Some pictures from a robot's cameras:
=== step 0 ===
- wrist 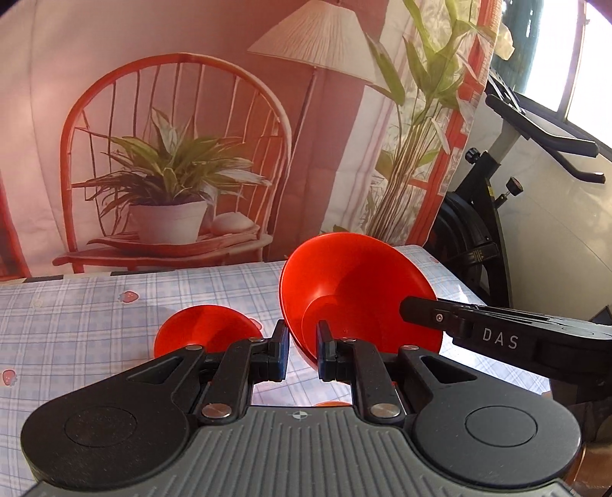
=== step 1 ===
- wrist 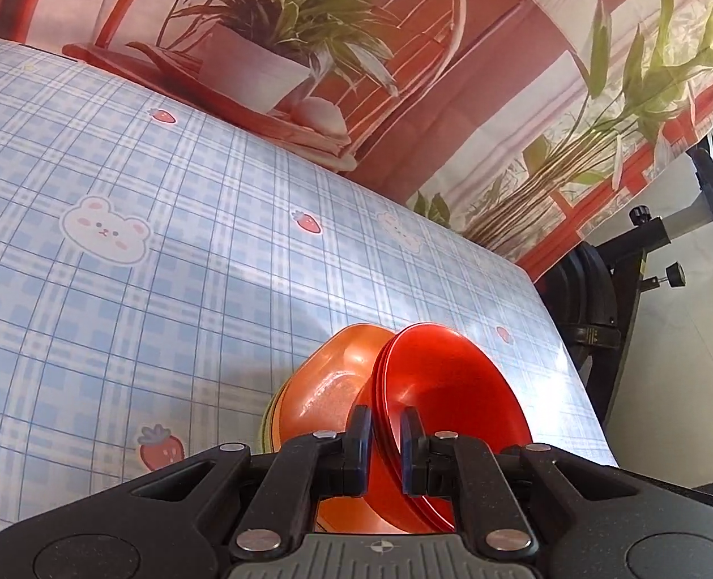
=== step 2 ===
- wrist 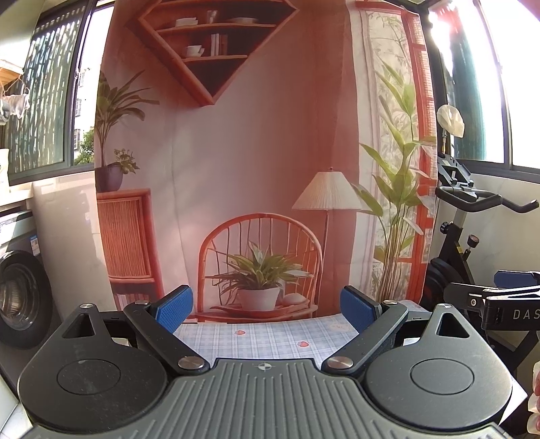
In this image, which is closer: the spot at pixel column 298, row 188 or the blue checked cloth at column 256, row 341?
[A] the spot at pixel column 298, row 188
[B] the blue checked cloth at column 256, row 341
B
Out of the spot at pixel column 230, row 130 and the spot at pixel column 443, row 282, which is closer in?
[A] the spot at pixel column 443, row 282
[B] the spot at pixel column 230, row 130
B
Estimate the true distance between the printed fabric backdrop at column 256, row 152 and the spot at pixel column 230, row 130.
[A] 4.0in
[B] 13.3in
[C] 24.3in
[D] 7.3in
A
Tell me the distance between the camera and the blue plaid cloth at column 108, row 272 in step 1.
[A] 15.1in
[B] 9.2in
B
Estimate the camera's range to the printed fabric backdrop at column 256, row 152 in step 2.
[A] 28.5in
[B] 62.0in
A
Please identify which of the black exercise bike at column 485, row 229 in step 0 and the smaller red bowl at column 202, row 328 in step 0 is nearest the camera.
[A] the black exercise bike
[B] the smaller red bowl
B
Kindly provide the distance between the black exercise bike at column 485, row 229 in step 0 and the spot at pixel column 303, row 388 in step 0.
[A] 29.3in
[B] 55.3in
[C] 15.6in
A
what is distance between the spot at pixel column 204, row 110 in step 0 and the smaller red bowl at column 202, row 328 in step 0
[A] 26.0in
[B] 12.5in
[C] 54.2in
B
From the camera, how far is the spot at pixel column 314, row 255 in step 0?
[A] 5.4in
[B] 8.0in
B
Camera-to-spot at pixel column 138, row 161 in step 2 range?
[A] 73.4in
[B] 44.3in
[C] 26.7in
C
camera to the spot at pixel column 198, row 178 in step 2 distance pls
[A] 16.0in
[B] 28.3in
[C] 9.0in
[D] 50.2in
B
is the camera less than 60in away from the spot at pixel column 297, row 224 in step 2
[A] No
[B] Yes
B
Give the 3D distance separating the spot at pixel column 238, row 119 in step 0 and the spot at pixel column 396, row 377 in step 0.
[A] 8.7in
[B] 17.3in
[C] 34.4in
B
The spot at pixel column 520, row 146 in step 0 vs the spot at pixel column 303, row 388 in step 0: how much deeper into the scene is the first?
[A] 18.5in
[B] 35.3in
A
